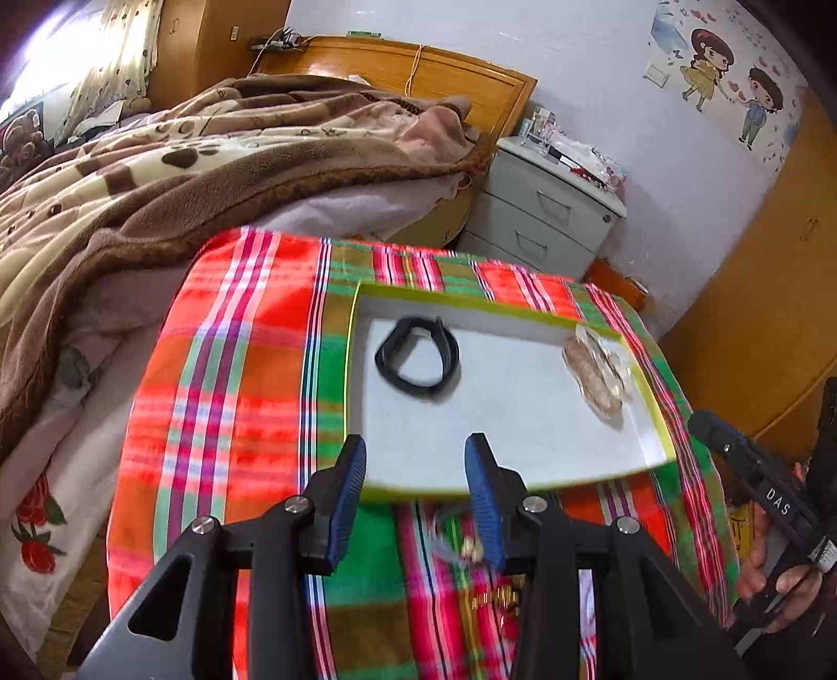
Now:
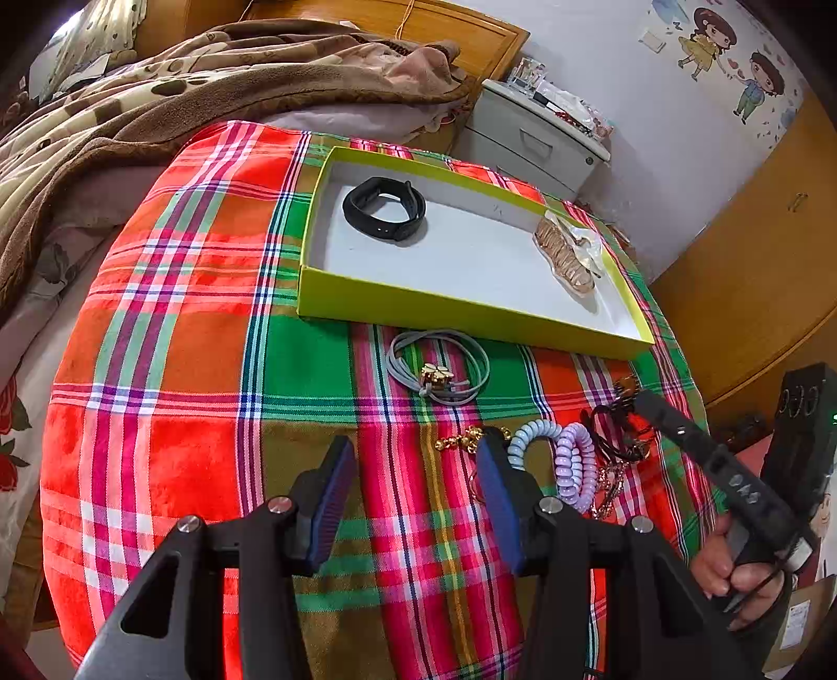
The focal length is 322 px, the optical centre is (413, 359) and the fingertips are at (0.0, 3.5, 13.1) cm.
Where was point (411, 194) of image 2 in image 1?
[444, 338]
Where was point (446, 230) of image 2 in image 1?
[480, 369]
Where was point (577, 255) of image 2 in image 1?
[607, 382]
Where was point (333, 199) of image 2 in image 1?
[363, 341]
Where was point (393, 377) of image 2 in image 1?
[436, 555]
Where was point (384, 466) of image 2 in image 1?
[430, 627]
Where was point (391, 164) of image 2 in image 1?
[420, 296]
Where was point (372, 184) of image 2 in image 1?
[404, 328]
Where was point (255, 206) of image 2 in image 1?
[283, 359]
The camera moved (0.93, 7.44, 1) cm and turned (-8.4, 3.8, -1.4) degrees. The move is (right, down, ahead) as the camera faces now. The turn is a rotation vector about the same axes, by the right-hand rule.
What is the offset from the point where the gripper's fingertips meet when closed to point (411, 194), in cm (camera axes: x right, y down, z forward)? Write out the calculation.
Same point in image 1: (444, 338)
Lens distortion: too large to triangulate
Depth by eye ≈ 22.1 cm
Right of the camera ≈ -0.2 cm
Down from the camera ≈ -12.5 cm
Offset = (right, down, depth) − fingertips = (-0.2, -12.5, 22.1) − (0.0, 3.5, 13.1) = (-0.2, -16.0, 9.0) cm
Is that point where the fingertips would close? no
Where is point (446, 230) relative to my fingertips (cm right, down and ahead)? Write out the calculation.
Same point in image 1: (480, 369)
Lens distortion: too large to triangulate
Depth by eye ≈ 23.7 cm
Right of the camera ≈ 2.5 cm
Down from the camera ≈ -10.1 cm
Offset = (right, down, depth) − fingertips = (2.5, -10.1, 23.7) − (0.0, 3.5, 13.1) = (2.5, -13.6, 10.6) cm
Is that point where the fingertips would close? no
